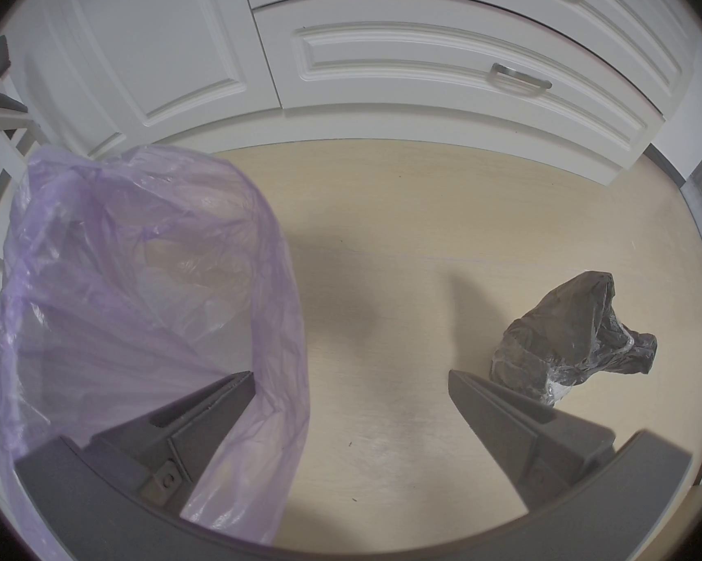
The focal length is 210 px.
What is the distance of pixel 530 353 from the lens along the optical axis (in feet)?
0.402

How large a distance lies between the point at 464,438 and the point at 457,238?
257mm

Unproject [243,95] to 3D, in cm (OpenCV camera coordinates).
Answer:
(-19.3, -33.0, 27.3)

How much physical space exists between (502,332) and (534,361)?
0.410 feet

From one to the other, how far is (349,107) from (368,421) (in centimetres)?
47.1

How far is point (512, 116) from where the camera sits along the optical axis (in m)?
0.251

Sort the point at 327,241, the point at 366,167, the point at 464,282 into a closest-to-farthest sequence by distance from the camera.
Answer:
the point at 464,282
the point at 327,241
the point at 366,167

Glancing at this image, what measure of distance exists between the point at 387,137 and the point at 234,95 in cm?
30.3

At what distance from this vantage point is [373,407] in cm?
21.6

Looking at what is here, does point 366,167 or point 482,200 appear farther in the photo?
point 366,167

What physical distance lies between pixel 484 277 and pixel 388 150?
282 mm

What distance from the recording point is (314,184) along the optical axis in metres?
0.336

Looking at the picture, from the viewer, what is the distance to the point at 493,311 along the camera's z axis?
0.240 m

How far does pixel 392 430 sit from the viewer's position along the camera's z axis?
8.04 inches

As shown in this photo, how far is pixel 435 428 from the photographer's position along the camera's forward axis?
0.656 feet

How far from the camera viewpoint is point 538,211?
0.939 feet

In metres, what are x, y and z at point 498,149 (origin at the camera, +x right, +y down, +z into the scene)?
(0.302, -0.261, 0.331)

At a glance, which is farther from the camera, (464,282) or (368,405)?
(464,282)

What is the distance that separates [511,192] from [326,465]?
493 millimetres

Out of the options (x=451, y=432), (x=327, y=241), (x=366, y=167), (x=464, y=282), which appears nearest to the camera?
(x=451, y=432)

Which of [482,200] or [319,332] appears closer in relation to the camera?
[319,332]

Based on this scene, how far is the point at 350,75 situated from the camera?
0.805ft

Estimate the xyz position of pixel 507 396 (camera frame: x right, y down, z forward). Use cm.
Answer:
(5.7, 4.3, 6.1)
